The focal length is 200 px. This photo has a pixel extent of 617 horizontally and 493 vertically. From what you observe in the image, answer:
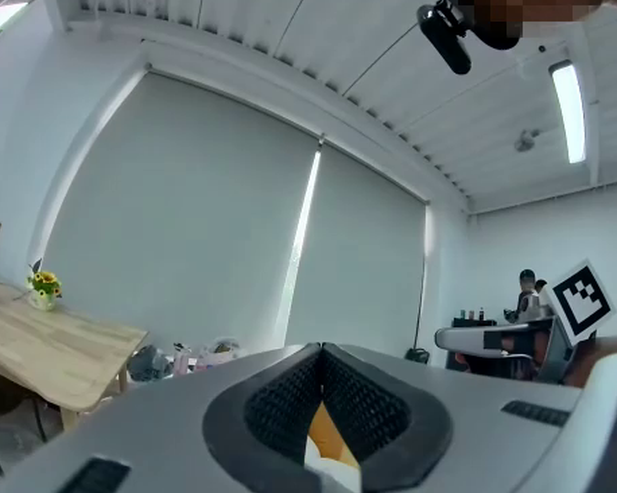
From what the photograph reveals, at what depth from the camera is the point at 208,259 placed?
132.5 centimetres

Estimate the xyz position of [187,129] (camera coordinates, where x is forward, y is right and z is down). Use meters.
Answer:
(1.327, -0.940, -0.893)

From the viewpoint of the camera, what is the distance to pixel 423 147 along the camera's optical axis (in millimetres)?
2043

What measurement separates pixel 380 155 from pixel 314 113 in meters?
0.83

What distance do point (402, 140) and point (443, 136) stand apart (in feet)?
1.53

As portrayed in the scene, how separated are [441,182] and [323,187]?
168.3 centimetres

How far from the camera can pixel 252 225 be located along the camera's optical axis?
4.910ft

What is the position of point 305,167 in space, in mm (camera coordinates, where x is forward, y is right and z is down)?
(1758, -34, -709)

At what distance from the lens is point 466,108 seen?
1.35 meters

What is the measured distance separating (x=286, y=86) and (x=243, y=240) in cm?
136.3

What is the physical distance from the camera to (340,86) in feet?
5.24

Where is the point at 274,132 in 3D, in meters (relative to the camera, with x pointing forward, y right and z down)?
(1.659, -0.312, -1.010)

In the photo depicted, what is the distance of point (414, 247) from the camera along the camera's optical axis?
2295mm

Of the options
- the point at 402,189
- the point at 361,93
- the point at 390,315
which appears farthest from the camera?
the point at 402,189

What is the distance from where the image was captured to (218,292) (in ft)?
4.39

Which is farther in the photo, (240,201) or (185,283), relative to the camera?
(240,201)

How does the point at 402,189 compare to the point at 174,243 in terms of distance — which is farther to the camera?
the point at 402,189

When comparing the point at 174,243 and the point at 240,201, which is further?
the point at 240,201

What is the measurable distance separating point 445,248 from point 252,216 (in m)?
2.28

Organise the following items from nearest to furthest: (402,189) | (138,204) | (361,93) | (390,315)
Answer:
(138,204) < (361,93) < (390,315) < (402,189)

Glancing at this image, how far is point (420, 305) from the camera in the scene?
2.25m

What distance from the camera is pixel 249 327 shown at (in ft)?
4.64

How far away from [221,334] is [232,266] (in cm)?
48.9
